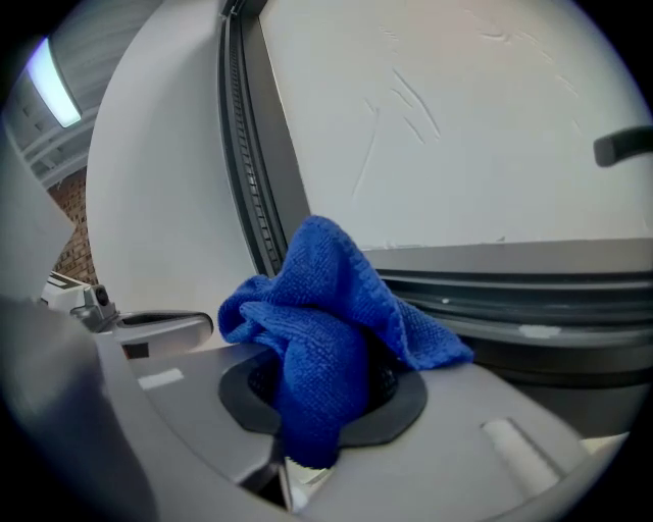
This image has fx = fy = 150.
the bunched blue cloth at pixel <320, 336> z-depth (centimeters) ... 6.3
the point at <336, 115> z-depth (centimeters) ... 13.9
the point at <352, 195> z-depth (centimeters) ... 16.6
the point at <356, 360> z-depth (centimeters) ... 6.7
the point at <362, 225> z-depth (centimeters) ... 17.1
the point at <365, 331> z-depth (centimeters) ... 7.7
